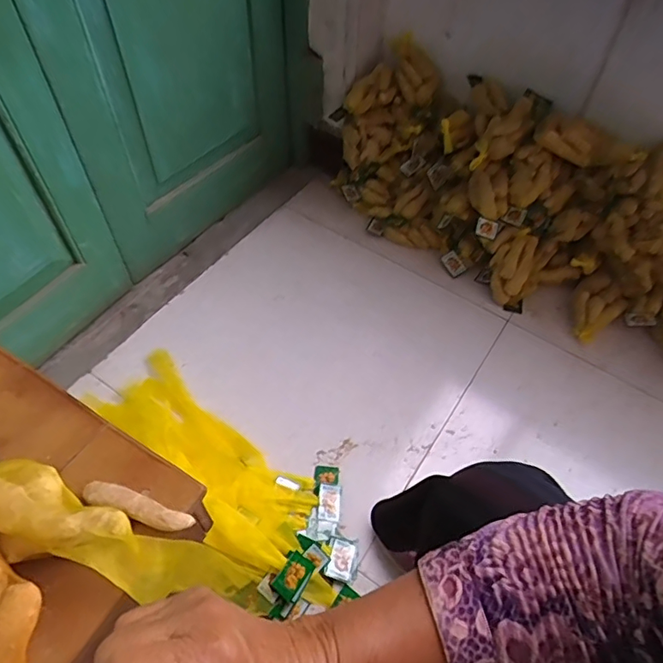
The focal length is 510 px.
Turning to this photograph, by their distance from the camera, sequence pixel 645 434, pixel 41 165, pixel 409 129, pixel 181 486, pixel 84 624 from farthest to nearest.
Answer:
1. pixel 409 129
2. pixel 645 434
3. pixel 41 165
4. pixel 181 486
5. pixel 84 624

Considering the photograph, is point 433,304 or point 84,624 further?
point 433,304

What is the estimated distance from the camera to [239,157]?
137.7 centimetres

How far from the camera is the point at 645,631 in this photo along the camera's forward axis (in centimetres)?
28.4

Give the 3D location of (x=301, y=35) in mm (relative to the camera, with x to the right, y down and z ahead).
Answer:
(-88, -878, 1508)

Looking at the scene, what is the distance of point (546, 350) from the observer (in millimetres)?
1100

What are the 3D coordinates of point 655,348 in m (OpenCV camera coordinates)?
(0.685, 0.035, 1.074)

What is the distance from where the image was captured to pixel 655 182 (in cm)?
104.1

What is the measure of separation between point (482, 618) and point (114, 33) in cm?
103.8

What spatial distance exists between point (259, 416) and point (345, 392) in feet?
0.57

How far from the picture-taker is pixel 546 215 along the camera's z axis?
45.61 inches

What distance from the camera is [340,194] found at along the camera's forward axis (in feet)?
4.70

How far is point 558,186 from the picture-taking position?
45.05 inches

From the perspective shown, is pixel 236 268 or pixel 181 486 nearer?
pixel 181 486

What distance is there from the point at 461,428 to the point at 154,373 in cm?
61.2

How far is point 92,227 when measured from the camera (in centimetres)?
100.2

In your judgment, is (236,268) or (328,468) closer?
(328,468)

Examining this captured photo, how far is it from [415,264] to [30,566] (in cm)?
101.9

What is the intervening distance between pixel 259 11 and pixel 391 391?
1042 mm

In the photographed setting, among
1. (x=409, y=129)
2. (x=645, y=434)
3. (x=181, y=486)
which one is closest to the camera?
(x=181, y=486)

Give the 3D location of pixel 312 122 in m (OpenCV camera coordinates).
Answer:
(-0.058, -0.627, 1.522)

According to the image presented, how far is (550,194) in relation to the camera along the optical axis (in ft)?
3.77

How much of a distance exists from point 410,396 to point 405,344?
127 mm
